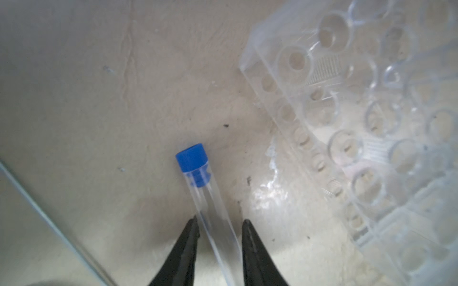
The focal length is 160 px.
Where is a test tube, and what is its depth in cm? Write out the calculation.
Location: (191, 158)
Opposite edges: (200, 222), (227, 212)
Span in the image = sqrt((227 - 200)^2 + (222 - 212)^2) = 29 px
Actual span: about 1.7 cm
Depth = focal length * actual span / span in the image = 160 * 1.7 / 29 = 9.4 cm
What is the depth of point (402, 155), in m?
0.098
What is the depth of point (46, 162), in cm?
9.3
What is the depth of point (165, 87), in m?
0.092
